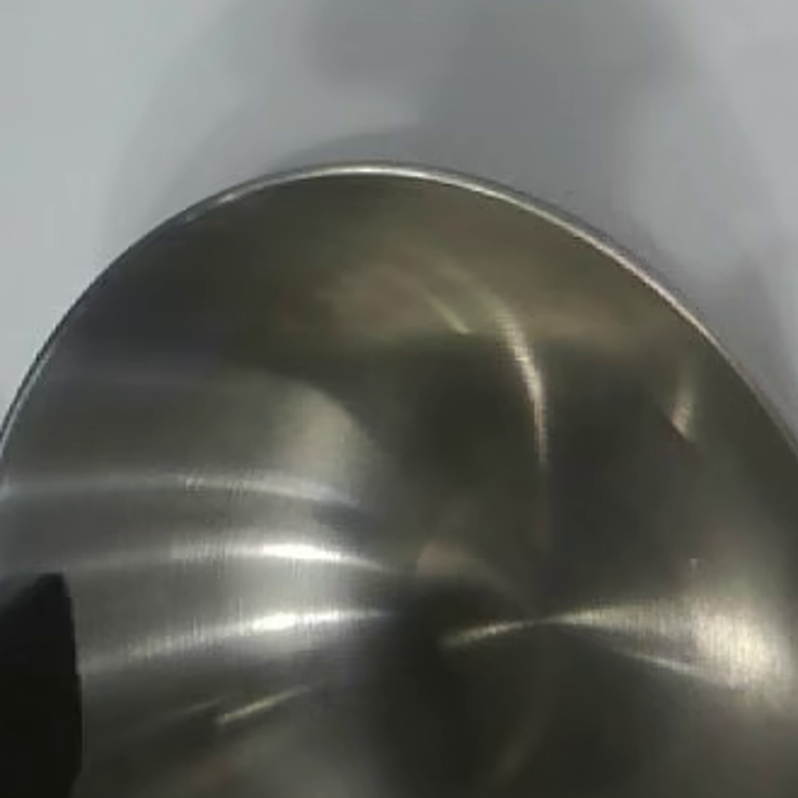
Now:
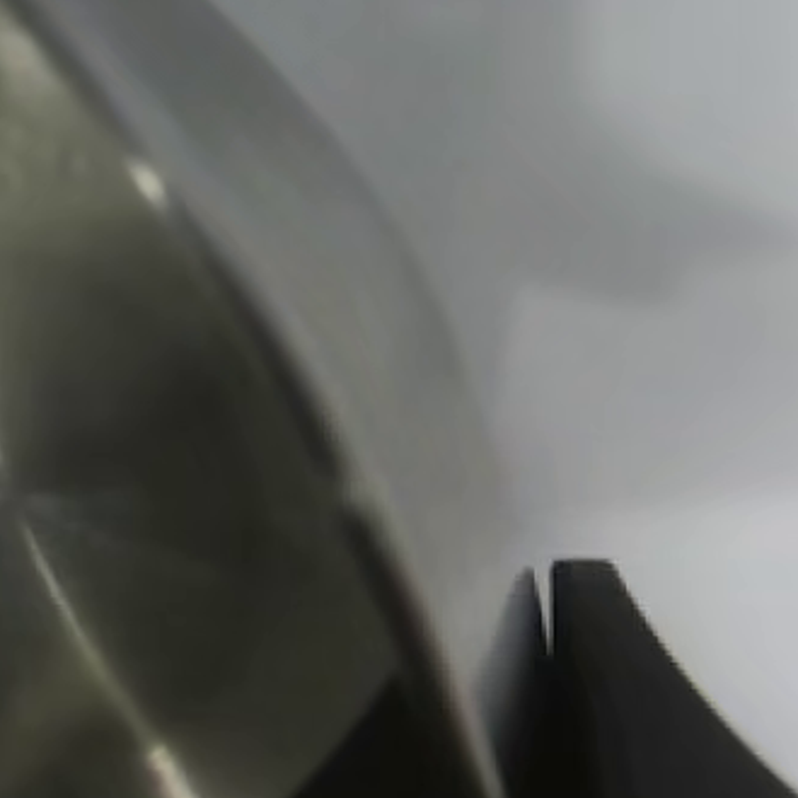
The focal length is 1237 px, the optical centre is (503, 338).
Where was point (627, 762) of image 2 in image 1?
on the gripper
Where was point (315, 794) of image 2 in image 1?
on the gripper
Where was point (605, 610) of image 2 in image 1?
on the gripper
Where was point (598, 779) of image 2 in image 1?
on the gripper
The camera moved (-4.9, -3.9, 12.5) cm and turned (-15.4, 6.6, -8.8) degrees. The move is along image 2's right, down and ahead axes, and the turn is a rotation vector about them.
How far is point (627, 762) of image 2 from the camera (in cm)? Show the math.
Match in image 1: it moves with the camera, so can't triangulate
Depth by eye ≈ 8.3 cm
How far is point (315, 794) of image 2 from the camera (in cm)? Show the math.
Match in image 1: it moves with the camera, so can't triangulate
Depth by eye ≈ 8.0 cm
